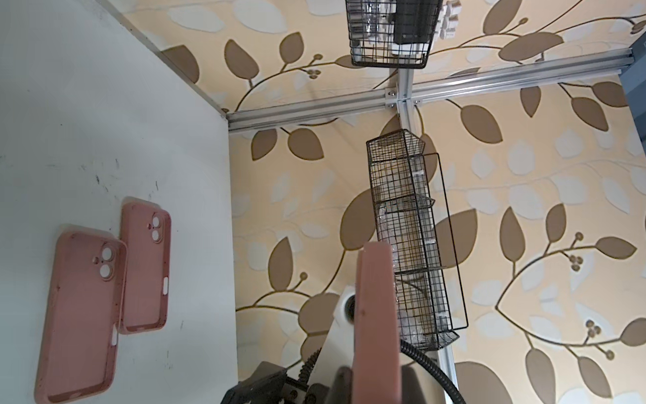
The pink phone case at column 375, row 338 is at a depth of 8 centimeters.
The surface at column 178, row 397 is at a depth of 50 centimeters.
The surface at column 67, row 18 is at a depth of 42 centimeters.
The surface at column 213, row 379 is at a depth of 59 centimeters.
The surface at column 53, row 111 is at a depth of 39 centimeters.
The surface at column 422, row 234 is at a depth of 67 centimeters.
